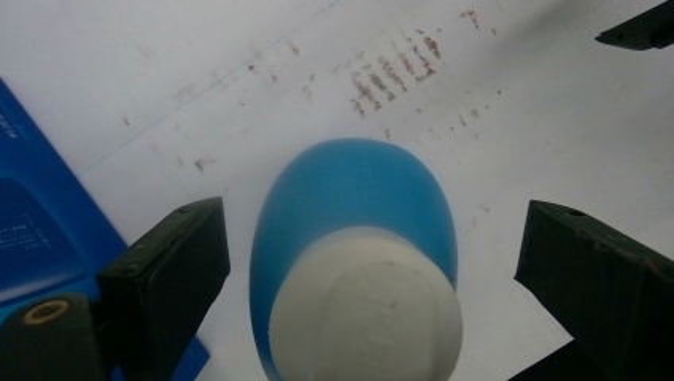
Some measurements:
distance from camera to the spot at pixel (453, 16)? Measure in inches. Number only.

9.3

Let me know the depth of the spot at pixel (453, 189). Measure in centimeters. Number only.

24.6

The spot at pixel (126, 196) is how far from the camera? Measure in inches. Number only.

9.5

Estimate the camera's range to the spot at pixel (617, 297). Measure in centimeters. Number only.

6.6

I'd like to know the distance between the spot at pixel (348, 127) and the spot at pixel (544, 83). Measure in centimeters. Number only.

14.1

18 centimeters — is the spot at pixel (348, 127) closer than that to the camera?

No

